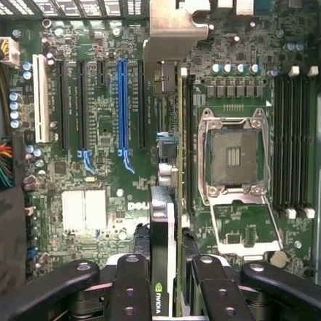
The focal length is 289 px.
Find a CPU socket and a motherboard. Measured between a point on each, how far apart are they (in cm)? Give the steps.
CPU socket: pixel (232, 153), depth ≈ 30.5 cm
Motherboard: pixel (99, 189), depth ≈ 30.2 cm
Difference across the image ≈ 14.5 cm
Depth difference = 30.5 - 30.2 = 0.3 cm
Distance = √(difference across the image² + depth difference²) = √(14.5² + 0.3²) = 14.5 cm
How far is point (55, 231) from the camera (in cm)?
30.4
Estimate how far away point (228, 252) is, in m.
0.264
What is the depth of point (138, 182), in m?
0.304
